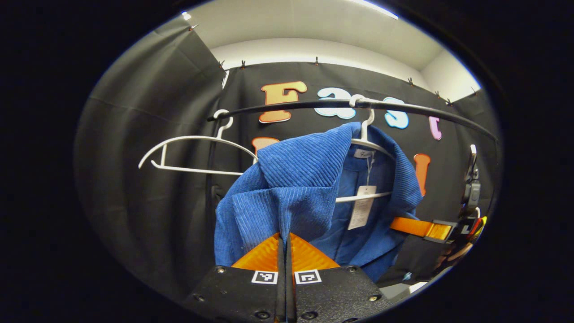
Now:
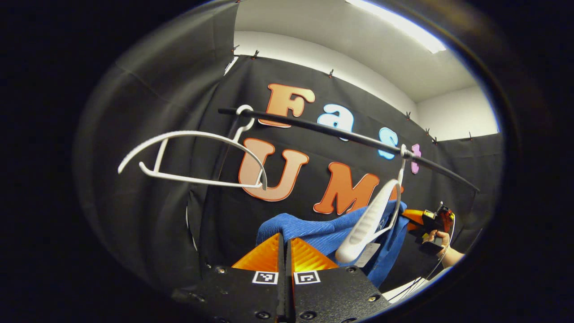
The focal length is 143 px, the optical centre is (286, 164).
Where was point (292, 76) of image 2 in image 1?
[280, 74]
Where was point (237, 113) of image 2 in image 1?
[215, 117]
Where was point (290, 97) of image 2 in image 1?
[283, 93]
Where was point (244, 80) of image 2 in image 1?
[240, 88]
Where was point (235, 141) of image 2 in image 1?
[218, 138]
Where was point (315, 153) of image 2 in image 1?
hidden
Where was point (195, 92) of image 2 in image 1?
[199, 110]
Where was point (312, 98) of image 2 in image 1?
[304, 88]
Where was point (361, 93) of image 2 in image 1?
[353, 70]
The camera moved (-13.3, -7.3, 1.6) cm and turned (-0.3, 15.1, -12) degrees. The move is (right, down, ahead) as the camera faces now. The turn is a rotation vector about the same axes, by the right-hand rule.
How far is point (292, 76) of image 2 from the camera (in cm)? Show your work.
Same point in image 1: (280, 74)
Lens distortion: too large to triangulate
Depth by eye ≈ 74.3 cm
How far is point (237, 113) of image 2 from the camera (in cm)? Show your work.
Same point in image 1: (215, 117)
Lens distortion: too large to triangulate
Depth by eye ≈ 25.8 cm
